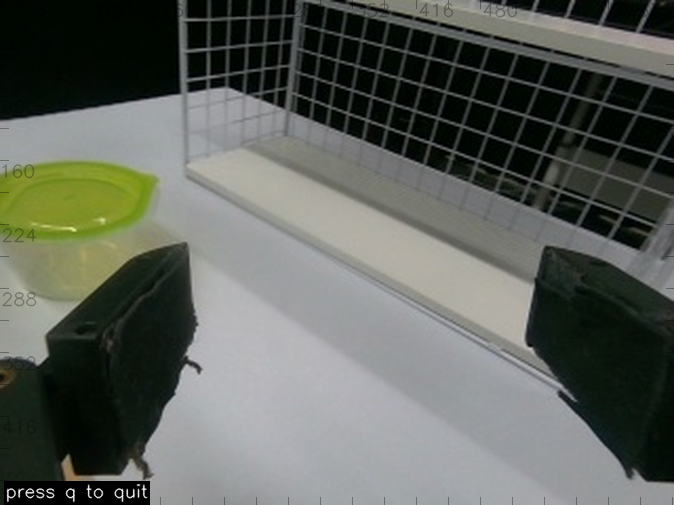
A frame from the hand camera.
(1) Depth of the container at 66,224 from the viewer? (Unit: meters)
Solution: 0.27 meters
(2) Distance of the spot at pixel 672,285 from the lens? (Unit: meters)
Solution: 0.44 meters
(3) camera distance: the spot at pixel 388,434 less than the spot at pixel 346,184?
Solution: Yep
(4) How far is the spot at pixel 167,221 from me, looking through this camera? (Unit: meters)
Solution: 0.39 meters
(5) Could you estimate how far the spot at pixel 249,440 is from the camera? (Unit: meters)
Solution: 0.24 meters
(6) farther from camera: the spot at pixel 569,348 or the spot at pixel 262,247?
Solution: The spot at pixel 262,247
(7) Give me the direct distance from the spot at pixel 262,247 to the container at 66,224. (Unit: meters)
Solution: 0.15 meters
